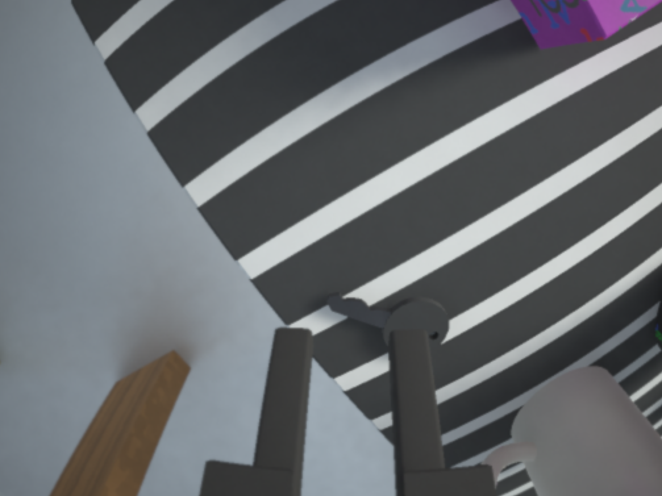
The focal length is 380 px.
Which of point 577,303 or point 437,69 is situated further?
point 577,303

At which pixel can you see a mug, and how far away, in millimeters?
[596, 471], 106 millimeters

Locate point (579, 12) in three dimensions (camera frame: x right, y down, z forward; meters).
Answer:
(0.064, -0.061, 0.070)

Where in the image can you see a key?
(396,316)

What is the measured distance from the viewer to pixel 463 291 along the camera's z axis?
0.449 ft

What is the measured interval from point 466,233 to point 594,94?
0.07 m

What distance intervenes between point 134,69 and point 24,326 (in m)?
1.81

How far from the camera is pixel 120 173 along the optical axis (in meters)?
1.04

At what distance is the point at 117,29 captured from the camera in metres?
0.10

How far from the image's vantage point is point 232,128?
0.12 m

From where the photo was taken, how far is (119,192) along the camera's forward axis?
1068 millimetres

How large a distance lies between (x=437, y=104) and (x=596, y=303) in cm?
11.5

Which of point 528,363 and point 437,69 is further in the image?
point 528,363

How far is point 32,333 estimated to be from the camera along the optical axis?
1.30 meters

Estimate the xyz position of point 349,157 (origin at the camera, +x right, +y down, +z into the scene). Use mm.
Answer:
(6, -29, 119)

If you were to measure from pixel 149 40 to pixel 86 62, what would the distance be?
3.867ft

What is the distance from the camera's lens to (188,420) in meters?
1.44

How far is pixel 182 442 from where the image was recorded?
1.50 m
